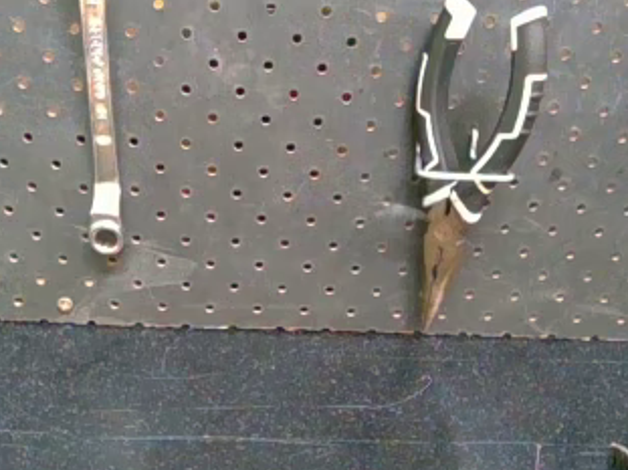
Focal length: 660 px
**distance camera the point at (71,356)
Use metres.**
Roughly 0.330 m.

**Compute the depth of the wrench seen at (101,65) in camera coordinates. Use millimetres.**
Roughly 293 mm from the viewpoint.

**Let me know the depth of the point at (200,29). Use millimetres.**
I'd say 303 mm.

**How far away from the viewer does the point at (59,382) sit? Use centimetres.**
I'd say 31.3 cm.

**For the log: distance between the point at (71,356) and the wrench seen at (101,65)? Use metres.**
That's roughly 0.148 m.

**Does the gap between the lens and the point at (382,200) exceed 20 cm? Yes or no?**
yes

